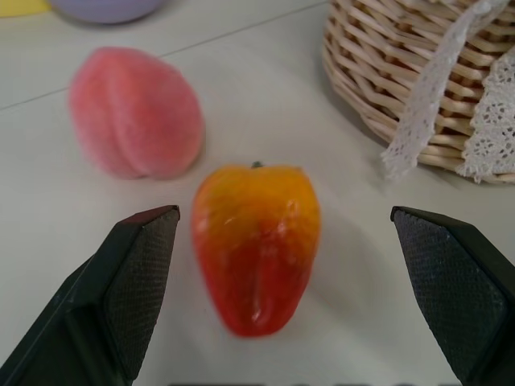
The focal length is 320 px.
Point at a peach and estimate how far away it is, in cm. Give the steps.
Position in the image: (133, 113)
Edges: (70, 111), (202, 114)
Span in pixels = √((202 − 70)² + (114 − 111)²) = 132 px
True span ≈ 6.4 cm
Depth = focal length × true span / span in pixels = 320 × 6.4 / 132 = 15.5 cm
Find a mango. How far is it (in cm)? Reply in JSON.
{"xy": [256, 244], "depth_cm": 11.3}
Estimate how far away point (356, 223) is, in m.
0.162
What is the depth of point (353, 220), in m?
0.163
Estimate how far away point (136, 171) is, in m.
0.171
